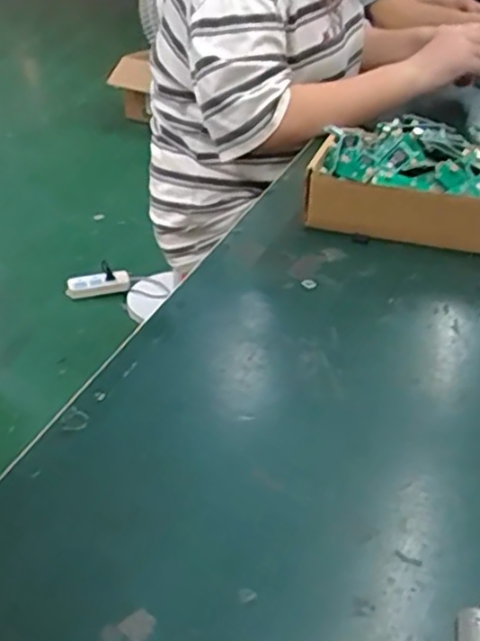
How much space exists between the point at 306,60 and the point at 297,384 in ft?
1.952

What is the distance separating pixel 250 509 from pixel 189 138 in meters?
0.720

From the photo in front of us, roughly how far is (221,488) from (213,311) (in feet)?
0.563

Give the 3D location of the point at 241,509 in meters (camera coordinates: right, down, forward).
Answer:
(0.001, 0.094, 0.345)

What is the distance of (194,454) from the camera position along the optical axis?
38.0 centimetres

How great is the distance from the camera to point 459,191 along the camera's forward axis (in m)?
0.561

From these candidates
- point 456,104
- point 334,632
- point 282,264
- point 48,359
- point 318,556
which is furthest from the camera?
point 48,359

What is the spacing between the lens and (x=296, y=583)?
0.308 m

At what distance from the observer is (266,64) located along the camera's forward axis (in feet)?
2.593

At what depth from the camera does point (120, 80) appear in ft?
8.869

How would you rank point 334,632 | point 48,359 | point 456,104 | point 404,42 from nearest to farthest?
point 334,632 < point 456,104 < point 404,42 < point 48,359

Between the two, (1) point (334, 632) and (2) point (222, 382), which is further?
(2) point (222, 382)

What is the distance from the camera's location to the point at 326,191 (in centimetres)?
59.4

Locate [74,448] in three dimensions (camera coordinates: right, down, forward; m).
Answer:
(-0.092, 0.070, 0.380)

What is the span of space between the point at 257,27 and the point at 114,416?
544mm

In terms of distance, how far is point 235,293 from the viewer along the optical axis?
0.522 m

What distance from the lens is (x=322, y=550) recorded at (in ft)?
1.065

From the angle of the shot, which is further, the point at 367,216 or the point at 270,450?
the point at 367,216

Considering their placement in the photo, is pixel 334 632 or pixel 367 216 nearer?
pixel 334 632

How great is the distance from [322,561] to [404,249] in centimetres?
33.5

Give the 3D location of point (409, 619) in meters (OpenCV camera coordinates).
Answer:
(0.072, 0.127, 0.293)

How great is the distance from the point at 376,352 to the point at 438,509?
0.439 ft

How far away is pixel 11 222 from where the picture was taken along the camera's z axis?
2.193 metres
